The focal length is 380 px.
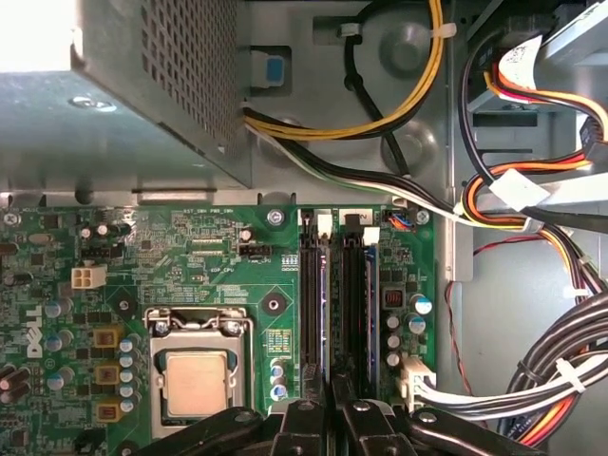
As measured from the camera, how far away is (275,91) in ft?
0.645

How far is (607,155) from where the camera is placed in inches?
4.34

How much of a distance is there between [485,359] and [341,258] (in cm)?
10.4

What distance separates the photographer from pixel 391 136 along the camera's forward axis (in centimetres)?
19.3

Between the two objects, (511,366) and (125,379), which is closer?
(125,379)

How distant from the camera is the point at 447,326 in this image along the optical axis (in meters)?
0.195

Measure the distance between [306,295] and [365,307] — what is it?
0.092 feet

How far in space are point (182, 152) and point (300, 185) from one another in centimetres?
10.3

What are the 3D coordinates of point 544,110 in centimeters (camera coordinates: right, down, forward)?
(12.1, -6.1, 18.6)

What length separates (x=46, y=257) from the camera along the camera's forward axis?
0.615ft

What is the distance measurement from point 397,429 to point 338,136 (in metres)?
0.114

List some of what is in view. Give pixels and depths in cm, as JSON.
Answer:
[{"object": "motherboard", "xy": [191, 257], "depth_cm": 18.7}]

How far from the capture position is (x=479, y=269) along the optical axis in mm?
201

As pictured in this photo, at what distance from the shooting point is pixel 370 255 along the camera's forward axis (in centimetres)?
16.4

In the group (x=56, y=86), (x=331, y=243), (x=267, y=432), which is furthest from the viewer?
(x=331, y=243)

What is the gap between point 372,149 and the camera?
0.196 m

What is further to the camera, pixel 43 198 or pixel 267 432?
pixel 43 198

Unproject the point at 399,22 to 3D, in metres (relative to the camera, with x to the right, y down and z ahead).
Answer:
(0.050, -0.110, 0.195)
